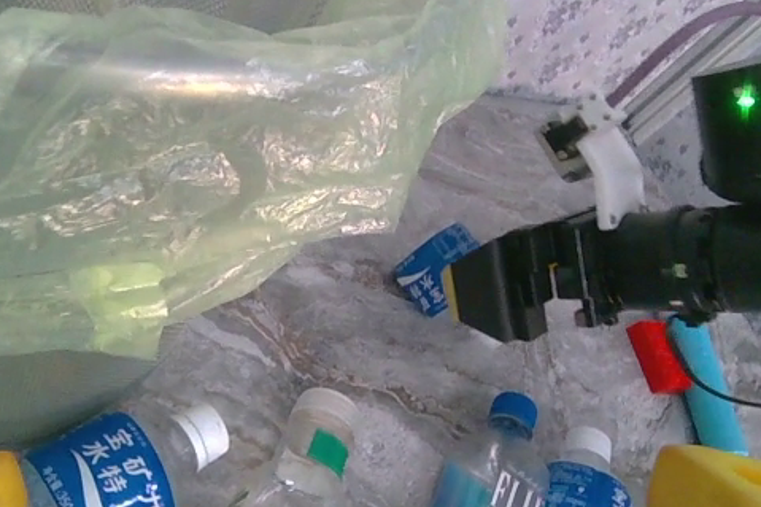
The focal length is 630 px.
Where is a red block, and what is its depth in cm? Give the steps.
Pixel: (653, 353)
Edge pixels: (641, 321), (675, 394)
Apparent size = √((675 - 641)² + (394 - 321)²) = 81 px
Actual size ≈ 6.9 cm
Distance from the camera = focal length · actual size / apparent size = 630 · 6.9 / 81 = 53.7 cm
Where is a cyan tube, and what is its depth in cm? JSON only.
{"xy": [706, 394], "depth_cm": 53.7}
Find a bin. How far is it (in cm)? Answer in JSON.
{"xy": [127, 139], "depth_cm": 9.1}
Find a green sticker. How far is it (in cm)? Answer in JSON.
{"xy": [328, 450], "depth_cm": 33.9}
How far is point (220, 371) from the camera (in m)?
0.384
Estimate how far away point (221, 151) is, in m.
0.101
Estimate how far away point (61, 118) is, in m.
0.084
